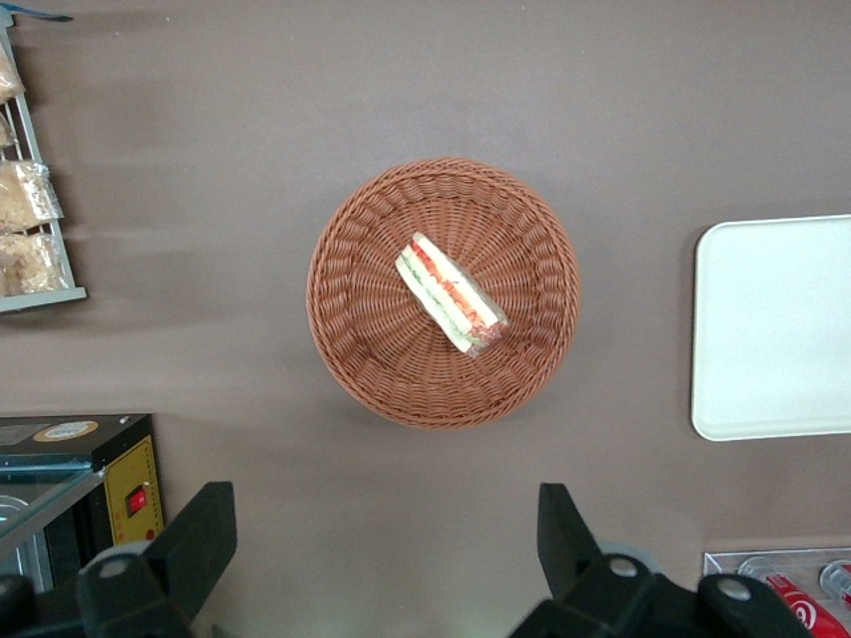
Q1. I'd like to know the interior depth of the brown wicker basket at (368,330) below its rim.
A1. about 4.6 centimetres

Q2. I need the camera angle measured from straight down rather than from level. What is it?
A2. about 9 deg

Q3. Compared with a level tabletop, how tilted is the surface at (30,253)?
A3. about 16 deg

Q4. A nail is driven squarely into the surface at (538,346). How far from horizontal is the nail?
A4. about 38 deg

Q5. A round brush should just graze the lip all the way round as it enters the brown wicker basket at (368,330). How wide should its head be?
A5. about 27.5 centimetres

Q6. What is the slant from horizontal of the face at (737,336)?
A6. about 0 deg

